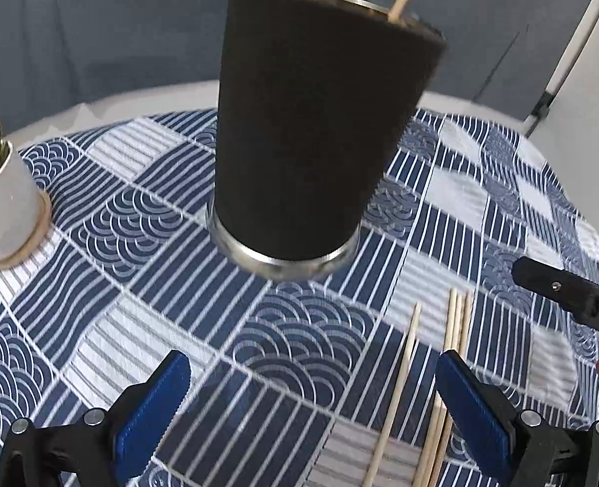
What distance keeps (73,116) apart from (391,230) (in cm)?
40.1

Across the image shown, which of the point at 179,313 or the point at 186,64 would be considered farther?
the point at 186,64

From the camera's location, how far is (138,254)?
0.186m

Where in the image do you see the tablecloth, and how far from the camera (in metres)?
(78, 292), 0.159 metres

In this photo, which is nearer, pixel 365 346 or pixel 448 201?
pixel 365 346

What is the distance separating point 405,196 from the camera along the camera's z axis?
27.5cm

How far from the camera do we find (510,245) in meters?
0.271

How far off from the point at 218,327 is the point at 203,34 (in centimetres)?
32.3

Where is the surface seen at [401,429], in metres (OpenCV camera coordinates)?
(0.060, 0.110, 0.148)

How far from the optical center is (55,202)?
0.642 ft

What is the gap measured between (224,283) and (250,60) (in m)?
0.131

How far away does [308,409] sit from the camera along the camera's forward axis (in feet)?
0.490

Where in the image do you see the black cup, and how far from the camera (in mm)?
(312,133), 124 mm

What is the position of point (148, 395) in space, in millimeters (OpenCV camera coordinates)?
(-47, 45, 76)

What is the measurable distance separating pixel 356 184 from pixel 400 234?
0.106 meters

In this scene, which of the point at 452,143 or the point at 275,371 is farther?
the point at 452,143

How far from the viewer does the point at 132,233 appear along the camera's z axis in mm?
195

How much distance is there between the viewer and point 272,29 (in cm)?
9.3

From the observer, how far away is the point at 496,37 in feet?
1.209
